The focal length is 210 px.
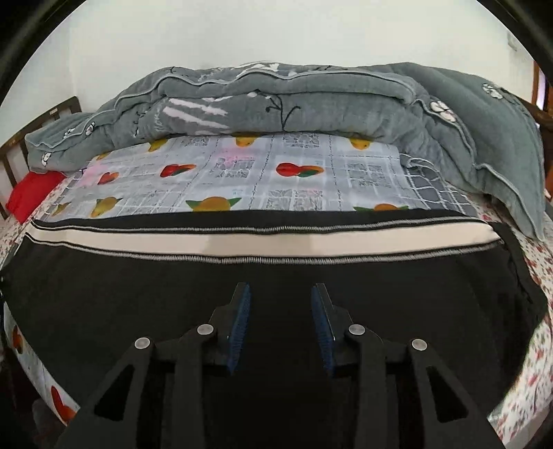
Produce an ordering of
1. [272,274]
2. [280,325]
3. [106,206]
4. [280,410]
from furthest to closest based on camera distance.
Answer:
[106,206]
[272,274]
[280,325]
[280,410]

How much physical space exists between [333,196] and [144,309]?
270 millimetres

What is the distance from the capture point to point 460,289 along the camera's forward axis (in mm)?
150

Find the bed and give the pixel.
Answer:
[532, 349]

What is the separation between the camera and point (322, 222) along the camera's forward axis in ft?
0.75

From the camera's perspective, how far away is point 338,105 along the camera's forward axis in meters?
0.35

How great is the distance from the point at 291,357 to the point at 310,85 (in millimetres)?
432

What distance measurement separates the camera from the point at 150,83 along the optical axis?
41.7cm

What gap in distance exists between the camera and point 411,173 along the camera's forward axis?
34.6cm

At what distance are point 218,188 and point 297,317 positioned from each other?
0.796 feet

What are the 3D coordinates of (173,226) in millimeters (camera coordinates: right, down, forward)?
(-131, -11, 240)

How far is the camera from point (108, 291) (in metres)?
0.17

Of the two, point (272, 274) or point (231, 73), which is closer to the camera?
point (272, 274)

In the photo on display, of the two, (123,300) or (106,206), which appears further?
(106,206)

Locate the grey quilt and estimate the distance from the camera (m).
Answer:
(311, 100), 0.353 m

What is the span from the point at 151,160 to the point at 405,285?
540 millimetres

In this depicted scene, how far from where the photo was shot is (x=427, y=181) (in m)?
0.33

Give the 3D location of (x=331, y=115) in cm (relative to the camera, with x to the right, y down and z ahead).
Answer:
(10.0, -23.5, 36.4)

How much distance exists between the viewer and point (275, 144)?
41.6 centimetres

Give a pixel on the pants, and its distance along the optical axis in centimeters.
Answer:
(138,276), 18.5 centimeters
